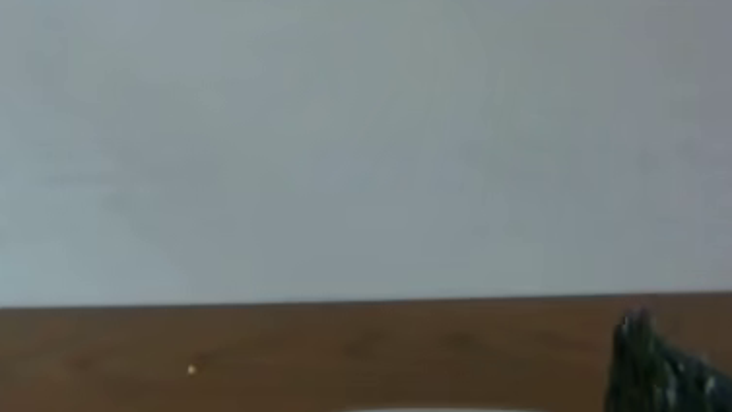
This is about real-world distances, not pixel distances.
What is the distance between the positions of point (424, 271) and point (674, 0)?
0.326m

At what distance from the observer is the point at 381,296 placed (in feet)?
2.129

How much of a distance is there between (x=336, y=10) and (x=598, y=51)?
23.5 cm

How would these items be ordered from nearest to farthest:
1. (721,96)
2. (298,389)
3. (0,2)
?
(298,389) → (0,2) → (721,96)

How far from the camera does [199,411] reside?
479 mm

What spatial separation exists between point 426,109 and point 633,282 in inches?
10.48

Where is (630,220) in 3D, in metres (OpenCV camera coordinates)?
(0.245, 0.012, 0.634)

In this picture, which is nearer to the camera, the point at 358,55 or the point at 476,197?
the point at 358,55

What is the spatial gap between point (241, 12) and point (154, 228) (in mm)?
231

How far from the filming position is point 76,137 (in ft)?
1.914

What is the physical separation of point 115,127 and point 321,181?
8.14 inches

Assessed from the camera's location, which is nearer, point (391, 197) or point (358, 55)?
point (358, 55)

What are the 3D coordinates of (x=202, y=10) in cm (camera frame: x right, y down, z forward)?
(-14.9, -17.8, 55.3)

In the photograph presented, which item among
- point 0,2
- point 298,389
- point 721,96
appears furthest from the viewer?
point 721,96

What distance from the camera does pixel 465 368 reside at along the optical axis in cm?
53.3

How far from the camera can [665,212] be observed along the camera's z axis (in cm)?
63.3

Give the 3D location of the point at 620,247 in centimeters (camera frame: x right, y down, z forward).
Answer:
(23.9, 3.9, 64.2)

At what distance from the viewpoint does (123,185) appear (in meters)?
0.602

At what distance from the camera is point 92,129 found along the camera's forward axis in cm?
58.2

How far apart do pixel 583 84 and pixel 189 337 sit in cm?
42.8

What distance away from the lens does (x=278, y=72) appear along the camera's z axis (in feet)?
1.884

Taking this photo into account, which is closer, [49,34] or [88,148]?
[49,34]

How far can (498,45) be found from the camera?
1.894 feet
